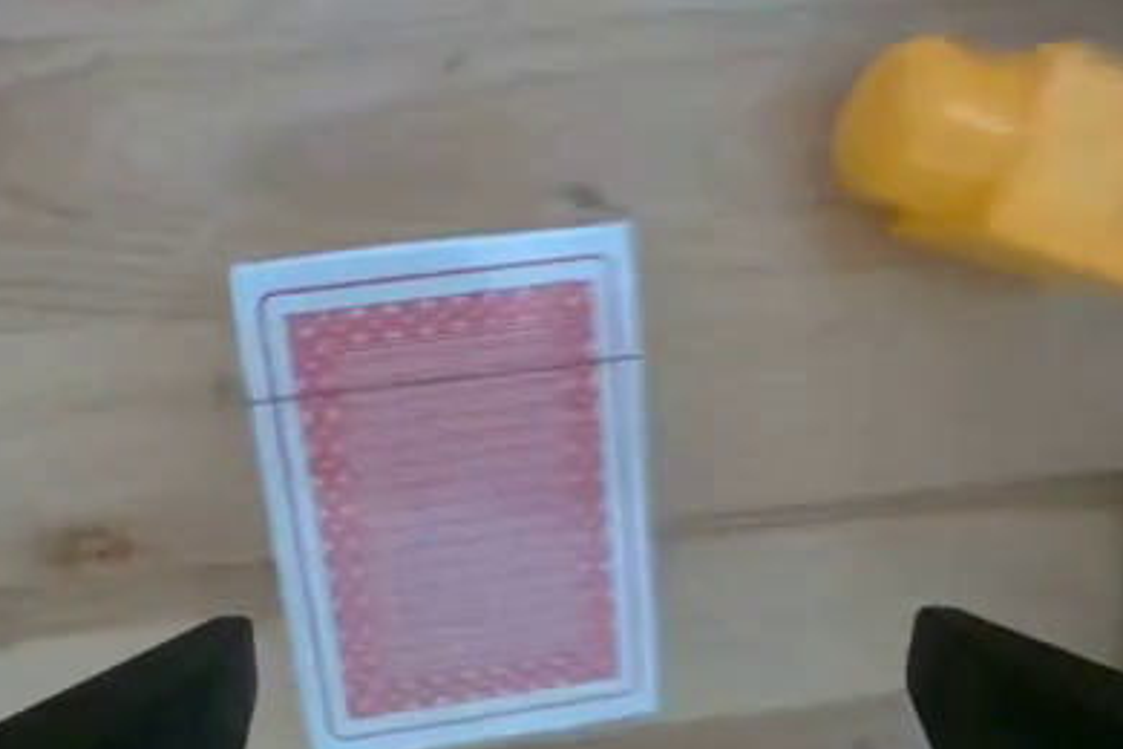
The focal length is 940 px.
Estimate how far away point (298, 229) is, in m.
0.168
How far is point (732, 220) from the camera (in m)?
0.177
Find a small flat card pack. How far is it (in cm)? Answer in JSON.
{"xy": [453, 485], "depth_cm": 18.5}
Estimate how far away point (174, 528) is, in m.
0.180
